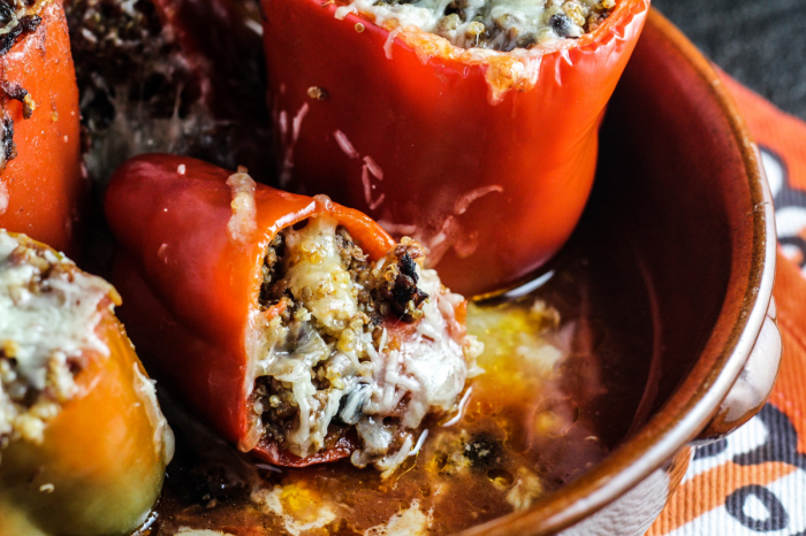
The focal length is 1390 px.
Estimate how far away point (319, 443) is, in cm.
33.6
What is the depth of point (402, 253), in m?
0.341
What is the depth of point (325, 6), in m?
0.348
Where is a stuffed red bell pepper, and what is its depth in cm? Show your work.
Position in the image: (282, 314)
Endpoints: (106, 200), (448, 411)
Size in pixels = √((448 − 106)² + (411 − 200)²) = 402 px
Actual size ≈ 9.8 cm
Distance from the camera = focal length × actual size / size in pixels = 1390 × 9.8 / 402 = 33.9 cm
